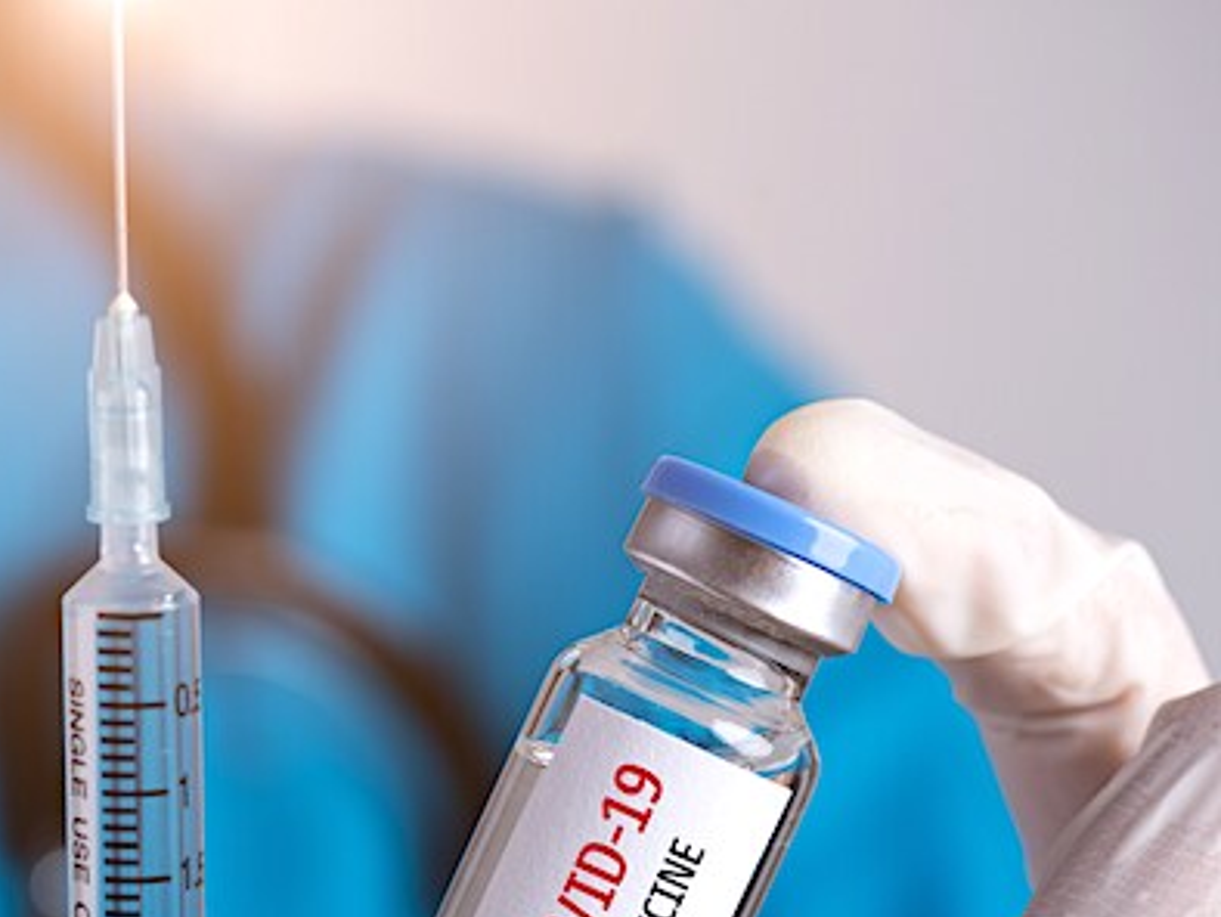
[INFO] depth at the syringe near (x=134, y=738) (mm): 280
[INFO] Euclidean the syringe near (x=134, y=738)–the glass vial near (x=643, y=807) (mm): 46
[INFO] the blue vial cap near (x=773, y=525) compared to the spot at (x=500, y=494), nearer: blue vial cap near (x=773, y=525)
